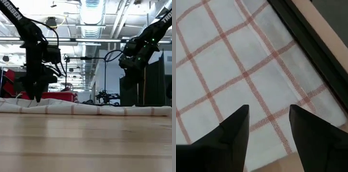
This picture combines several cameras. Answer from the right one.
Lateral offset, tool tip to the rail at pixel 329,70? 0.076 m to the right
How far ahead of the fingertips is the rail at pixel 329,70, measured along the gripper's pointing direction? 0.080 m
